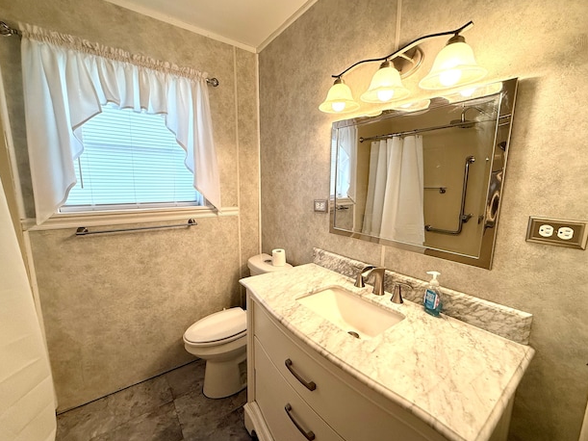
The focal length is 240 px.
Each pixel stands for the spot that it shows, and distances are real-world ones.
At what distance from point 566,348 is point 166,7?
97.1 inches

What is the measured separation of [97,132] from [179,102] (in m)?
0.52

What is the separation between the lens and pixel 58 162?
51.9 inches

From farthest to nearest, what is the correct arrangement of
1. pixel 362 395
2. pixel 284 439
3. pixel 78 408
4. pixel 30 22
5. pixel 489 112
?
pixel 78 408, pixel 30 22, pixel 284 439, pixel 489 112, pixel 362 395

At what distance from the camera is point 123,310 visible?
5.35ft

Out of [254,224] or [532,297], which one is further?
[254,224]

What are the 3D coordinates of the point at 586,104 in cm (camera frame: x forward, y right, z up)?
(65, 82, 32)

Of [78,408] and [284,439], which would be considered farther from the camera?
[78,408]

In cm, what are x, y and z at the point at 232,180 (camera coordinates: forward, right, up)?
(194, -49, 32)

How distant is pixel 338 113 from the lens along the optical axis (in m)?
1.28

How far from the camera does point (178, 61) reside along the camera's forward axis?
163cm

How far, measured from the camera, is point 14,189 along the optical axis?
1254mm

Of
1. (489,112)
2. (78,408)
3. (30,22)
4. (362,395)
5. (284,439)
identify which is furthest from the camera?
(78,408)

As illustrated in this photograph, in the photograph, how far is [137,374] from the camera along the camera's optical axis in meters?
1.71

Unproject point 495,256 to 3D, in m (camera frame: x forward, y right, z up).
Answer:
(0.83, 0.71, -0.13)

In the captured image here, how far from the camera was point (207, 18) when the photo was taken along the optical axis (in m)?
1.58

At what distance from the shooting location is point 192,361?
75.4 inches

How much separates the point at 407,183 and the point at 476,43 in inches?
20.9

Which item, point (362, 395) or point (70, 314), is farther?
point (70, 314)

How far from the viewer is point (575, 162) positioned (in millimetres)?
668

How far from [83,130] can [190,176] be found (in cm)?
64

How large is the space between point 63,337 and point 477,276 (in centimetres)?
222

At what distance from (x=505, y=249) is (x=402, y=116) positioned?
668mm
